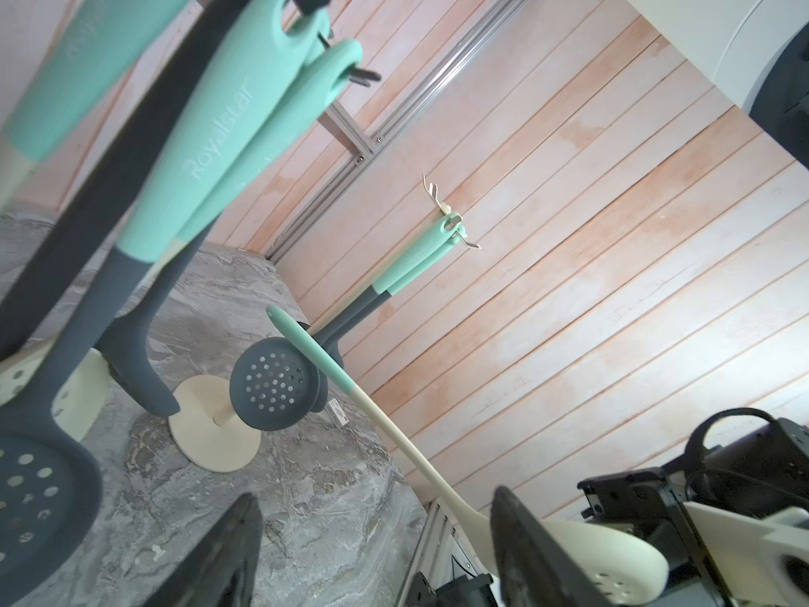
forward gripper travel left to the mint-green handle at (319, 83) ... 8.7 cm
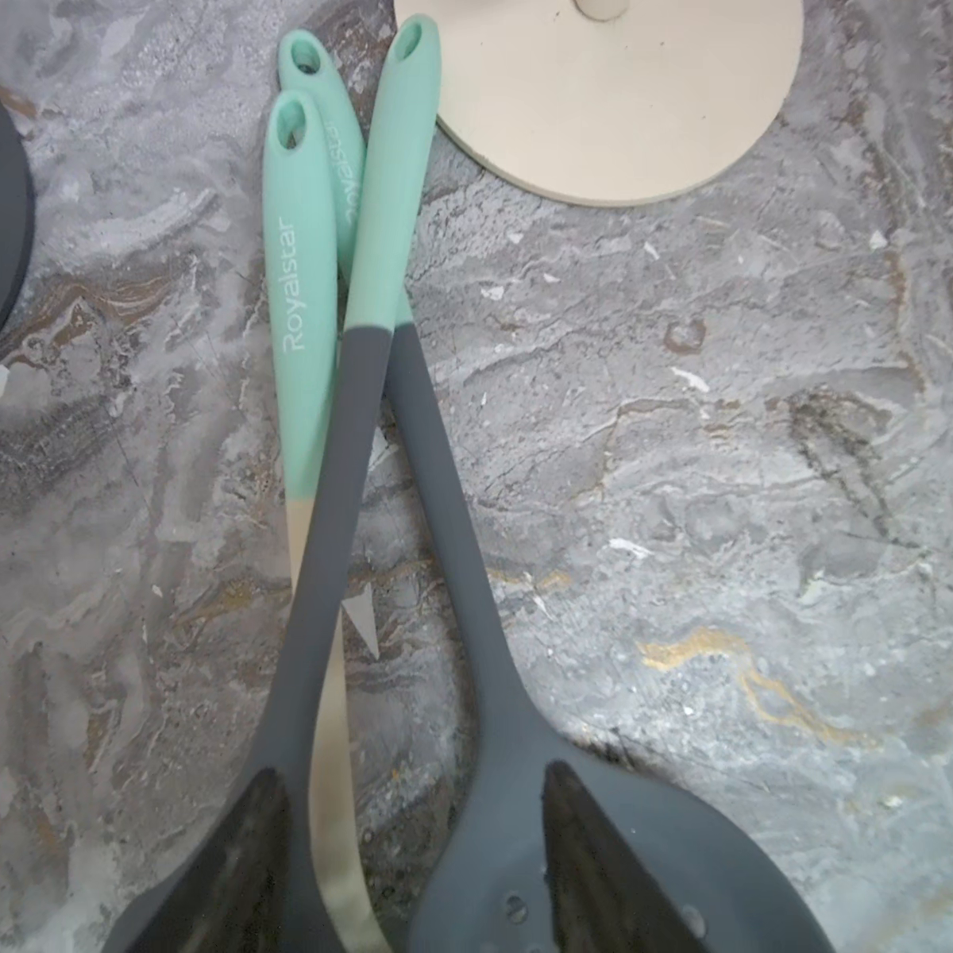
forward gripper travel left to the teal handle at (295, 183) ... 10.5 cm
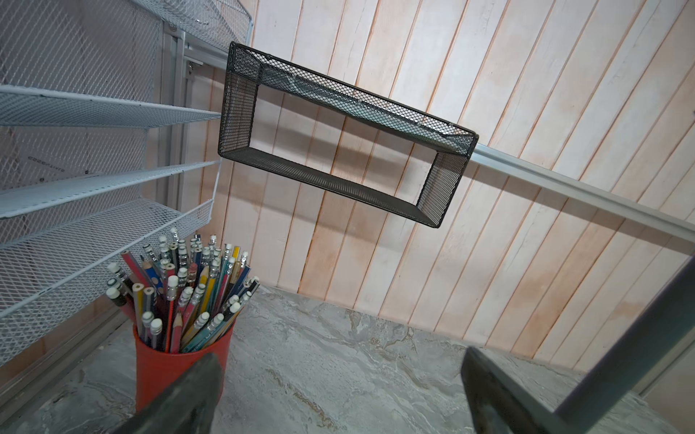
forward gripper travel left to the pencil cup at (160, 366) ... 8.2 cm
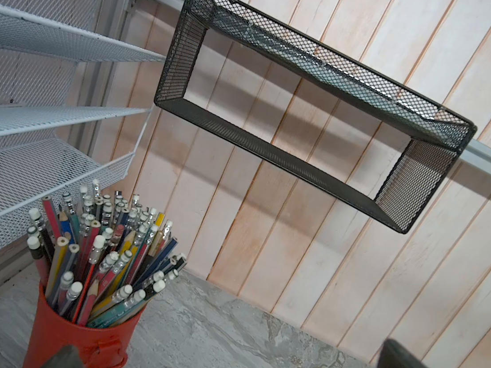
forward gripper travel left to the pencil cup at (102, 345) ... 10.1 cm
